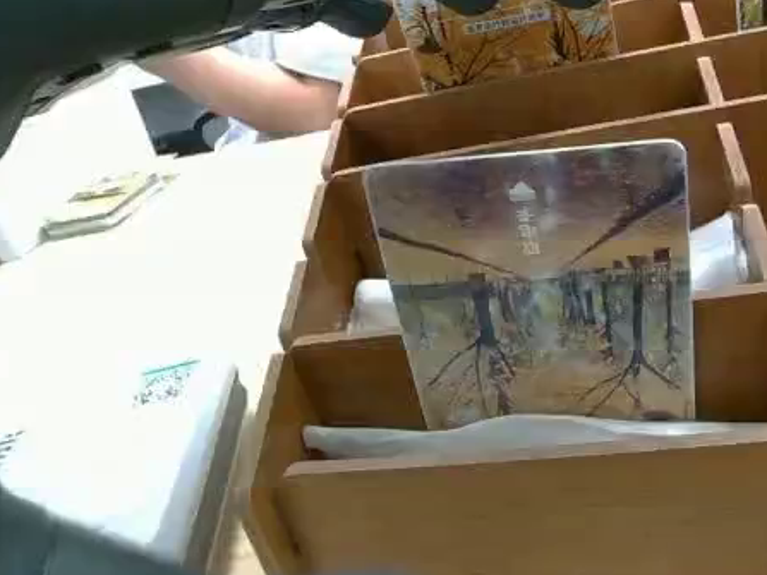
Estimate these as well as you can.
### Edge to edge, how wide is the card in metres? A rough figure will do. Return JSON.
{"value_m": 0.05}

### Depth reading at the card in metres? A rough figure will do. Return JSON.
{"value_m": 0.12}

